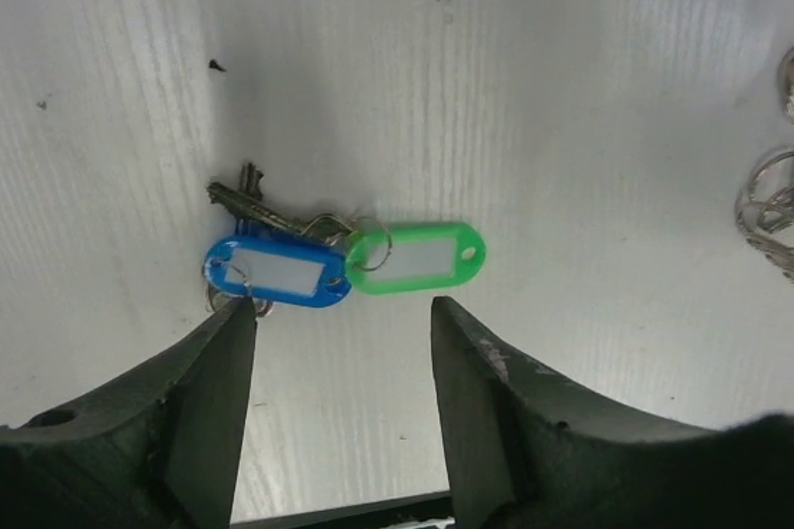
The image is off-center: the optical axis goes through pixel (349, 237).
Where would the blue label tag be in the camera's coordinate system (x right, y down, z forward)? Give x, y, z in inches. Answer: (-0.6, 0.5, 7.1)
Taking the camera as the origin, where is the green-tagged key? Express it as x, y, z in inches along x right, y down, z forward. Answer: (0.9, 0.2, 7.3)
